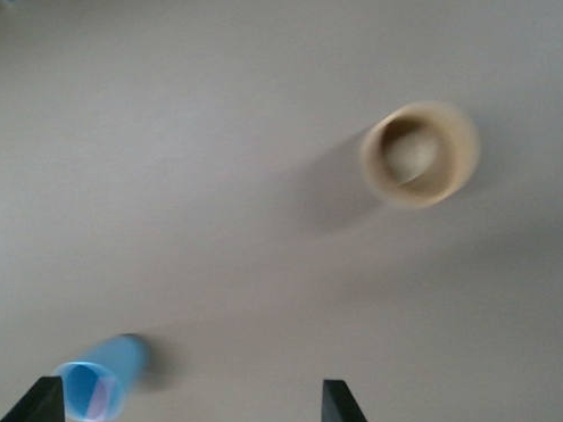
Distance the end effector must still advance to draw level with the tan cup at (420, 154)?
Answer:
Around 316 millimetres.
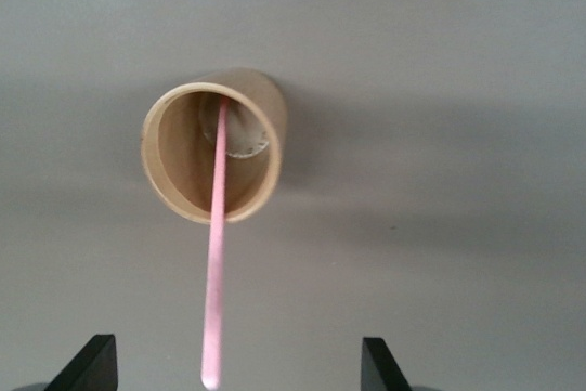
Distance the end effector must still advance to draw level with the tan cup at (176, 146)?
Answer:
Around 124 millimetres.
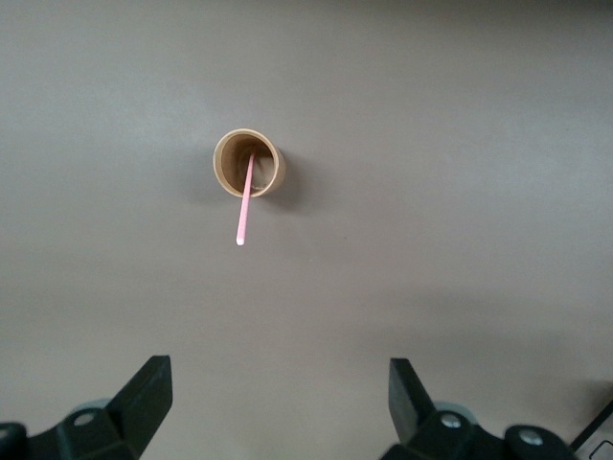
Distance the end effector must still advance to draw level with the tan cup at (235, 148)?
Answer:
Around 349 millimetres.
